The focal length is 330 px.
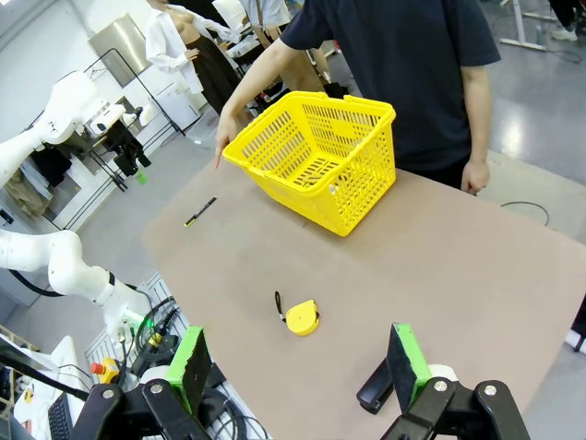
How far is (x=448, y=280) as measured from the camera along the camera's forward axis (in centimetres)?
53.5

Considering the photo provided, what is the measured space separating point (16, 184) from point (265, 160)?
4.098 meters

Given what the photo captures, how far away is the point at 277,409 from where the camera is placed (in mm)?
520

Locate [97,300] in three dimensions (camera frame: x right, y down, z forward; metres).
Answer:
(-0.610, 0.248, 0.896)

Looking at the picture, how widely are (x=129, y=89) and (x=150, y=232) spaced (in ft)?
12.020

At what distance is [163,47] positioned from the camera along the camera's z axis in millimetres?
2004

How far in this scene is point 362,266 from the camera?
0.638m

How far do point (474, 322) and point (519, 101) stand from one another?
2.273 metres

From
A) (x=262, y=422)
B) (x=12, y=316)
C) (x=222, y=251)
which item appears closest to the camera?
(x=262, y=422)

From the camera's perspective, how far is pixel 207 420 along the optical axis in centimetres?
69.6

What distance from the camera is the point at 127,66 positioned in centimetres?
368.7

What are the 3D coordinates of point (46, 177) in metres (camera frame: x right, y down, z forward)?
(-3.203, -0.568, 3.489)

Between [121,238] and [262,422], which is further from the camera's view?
[121,238]

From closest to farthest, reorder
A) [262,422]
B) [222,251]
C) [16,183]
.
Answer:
[262,422] < [222,251] < [16,183]

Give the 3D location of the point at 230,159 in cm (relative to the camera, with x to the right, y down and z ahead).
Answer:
(-14.3, -13.9, 74.6)

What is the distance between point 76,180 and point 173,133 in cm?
153.3

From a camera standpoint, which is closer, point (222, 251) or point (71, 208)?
point (222, 251)

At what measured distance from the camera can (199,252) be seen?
0.897 metres

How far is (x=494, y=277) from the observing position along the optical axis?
0.495 meters

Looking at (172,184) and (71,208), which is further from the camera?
(71,208)

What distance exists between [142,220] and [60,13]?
299.5 centimetres

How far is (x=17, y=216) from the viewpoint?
322.5 cm

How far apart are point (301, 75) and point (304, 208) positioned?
1700 millimetres
